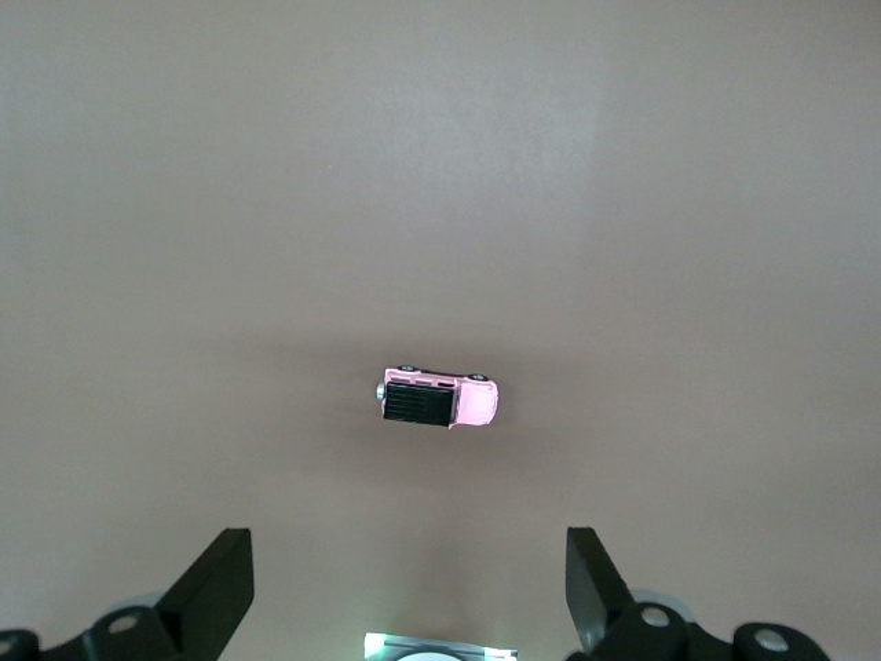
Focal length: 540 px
**Question:** What's the approach distance from the fingertips to the jeep located at (x=438, y=401)? Reply in plain English.
**Answer:** Still 15.4 inches.

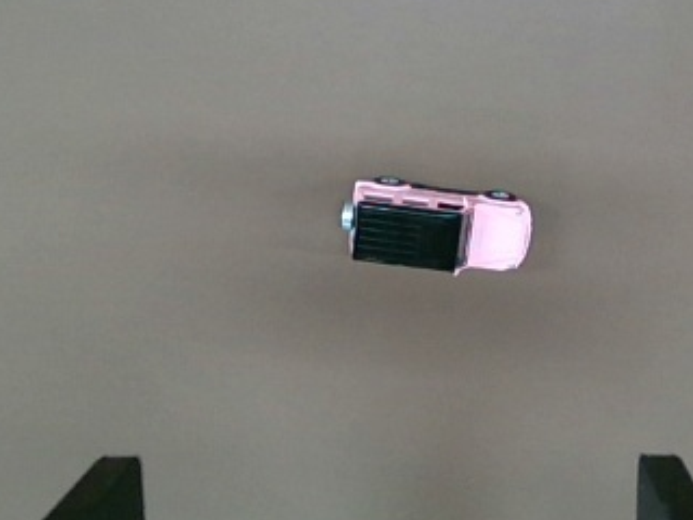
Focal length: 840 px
**Question:** What's the approach distance from the fingertips to the pink jeep toy located at (x=440, y=232)? Reply in plain English.
**Answer:** Still 15.6 inches.

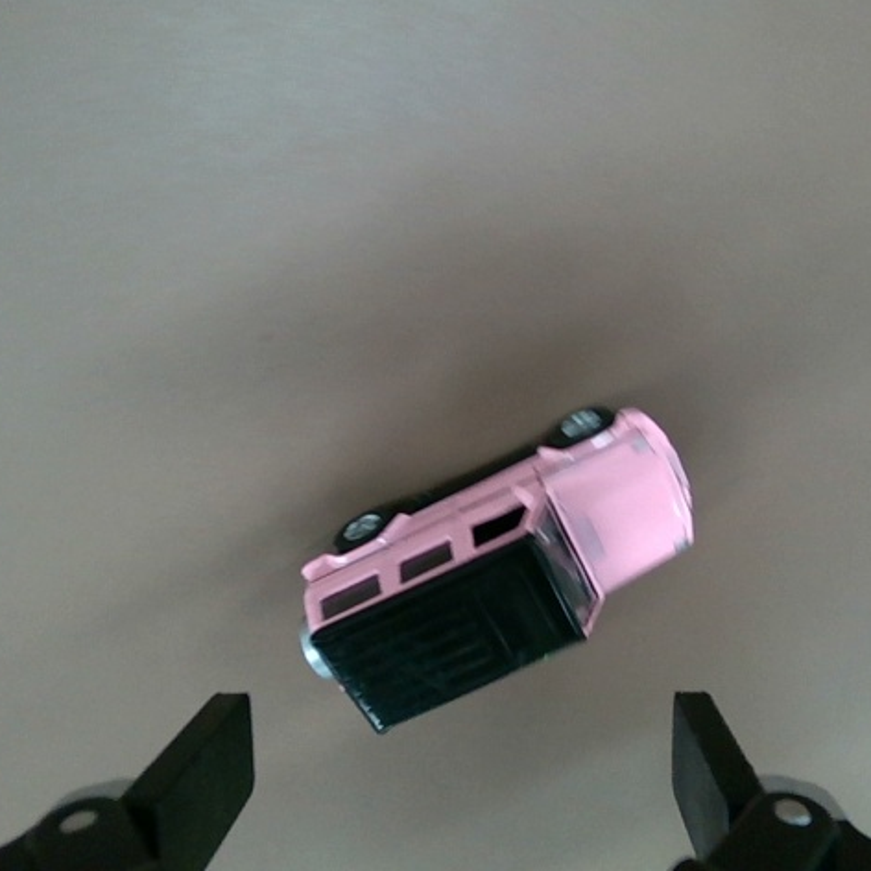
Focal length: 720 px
**Question:** What's the approach distance from the fingertips to the jeep located at (x=495, y=567)? Reply in plain English.
**Answer:** Still 1.6 inches.

